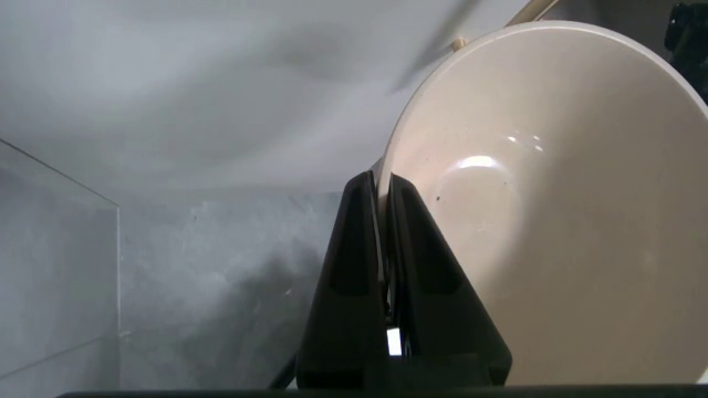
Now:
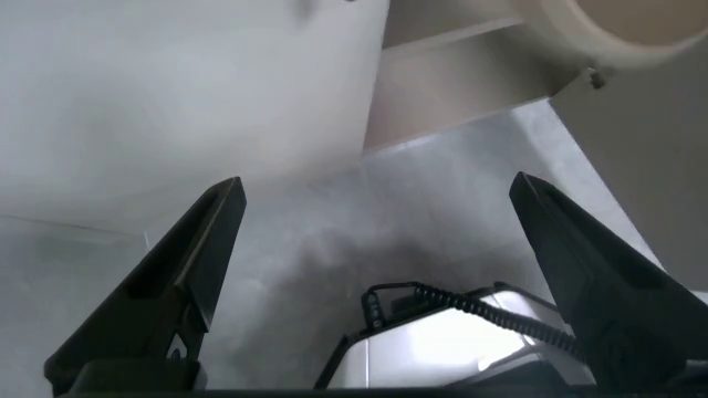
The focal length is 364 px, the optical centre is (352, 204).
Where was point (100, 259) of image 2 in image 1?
[84, 226]
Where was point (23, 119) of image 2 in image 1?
[156, 107]
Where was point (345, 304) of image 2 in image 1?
[300, 310]
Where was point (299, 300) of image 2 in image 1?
[258, 300]
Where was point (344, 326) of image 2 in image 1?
[293, 331]
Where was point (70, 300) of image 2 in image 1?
[59, 262]
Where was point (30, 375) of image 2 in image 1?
[23, 329]
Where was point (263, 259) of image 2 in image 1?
[233, 256]
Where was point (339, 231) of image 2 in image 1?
[307, 243]
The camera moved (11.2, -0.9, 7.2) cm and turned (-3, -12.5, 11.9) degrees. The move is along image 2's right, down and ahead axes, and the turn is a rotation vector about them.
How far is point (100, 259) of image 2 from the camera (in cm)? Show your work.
Match in image 1: (84, 226)
Lens distortion: small
Without the rotation = (84, 226) rotated by (3, 12.5, -11.9) degrees = (198, 246)
Shift in x = 198 − 100 = 98 px
Pixels from centre = 198 − 352 = -154 px
Depth = (focal length × move right − pixels from centre × move ahead) ÷ shift = (364 × 11.2 − (-154) × 7.2) ÷ 98 = (4076.8 − (-1108.8)) ÷ 98 = 5185.6 ÷ 98 = 52.9 cm
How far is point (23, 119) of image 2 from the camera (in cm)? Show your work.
Match in image 1: (156, 107)
Lens distortion: small
Without the rotation = (156, 107) rotated by (3, 12.5, -11.9) degrees = (231, 128)
Shift in x = 231 − 23 = 208 px
Pixels from centre = 231 − 352 = -121 px
Depth = (focal length × move right − pixels from centre × move ahead) ÷ shift = (364 × 11.2 − (-121) × 7.2) ÷ 208 = (4076.8 − (-871.2)) ÷ 208 = 4948 ÷ 208 = 23.8 cm
